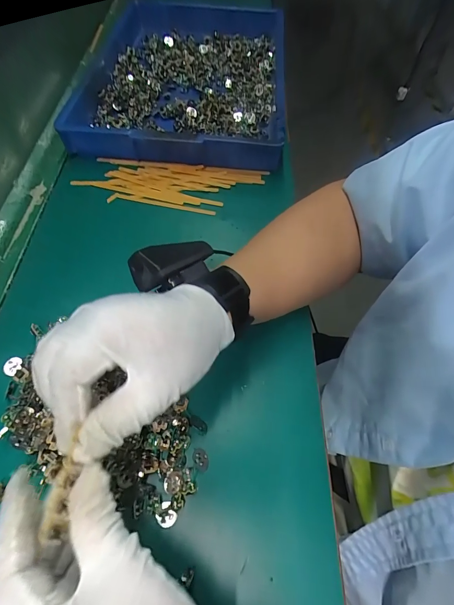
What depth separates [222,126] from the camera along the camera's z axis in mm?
471

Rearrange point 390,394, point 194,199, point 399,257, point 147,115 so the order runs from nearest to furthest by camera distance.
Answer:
point 390,394
point 399,257
point 194,199
point 147,115

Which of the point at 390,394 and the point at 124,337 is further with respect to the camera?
the point at 390,394

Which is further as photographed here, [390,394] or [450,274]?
[390,394]

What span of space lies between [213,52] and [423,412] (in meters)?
0.634

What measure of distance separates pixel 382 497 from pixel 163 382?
217 mm

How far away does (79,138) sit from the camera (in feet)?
1.366

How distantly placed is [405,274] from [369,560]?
22.1 cm

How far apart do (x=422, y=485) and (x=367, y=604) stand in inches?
5.07

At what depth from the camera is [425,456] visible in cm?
21.3

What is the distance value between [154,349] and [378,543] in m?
0.222

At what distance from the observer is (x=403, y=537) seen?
0.218 m

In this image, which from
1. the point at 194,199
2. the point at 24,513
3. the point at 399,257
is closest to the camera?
the point at 24,513

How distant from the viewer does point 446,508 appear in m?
0.191

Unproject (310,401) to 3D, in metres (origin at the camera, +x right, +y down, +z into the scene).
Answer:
(0.101, 0.120, 0.401)

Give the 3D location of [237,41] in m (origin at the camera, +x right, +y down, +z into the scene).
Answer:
(0.018, -0.457, 0.579)

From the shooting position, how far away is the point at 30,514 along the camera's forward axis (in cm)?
16.0

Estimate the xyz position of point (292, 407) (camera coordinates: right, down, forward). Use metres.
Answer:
(0.078, 0.125, 0.393)

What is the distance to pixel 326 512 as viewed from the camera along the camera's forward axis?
0.349 metres

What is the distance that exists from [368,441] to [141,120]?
19.54 inches

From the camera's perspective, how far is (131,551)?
0.522 feet

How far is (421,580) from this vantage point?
7.81 inches

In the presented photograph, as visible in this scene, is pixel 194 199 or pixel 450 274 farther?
pixel 194 199
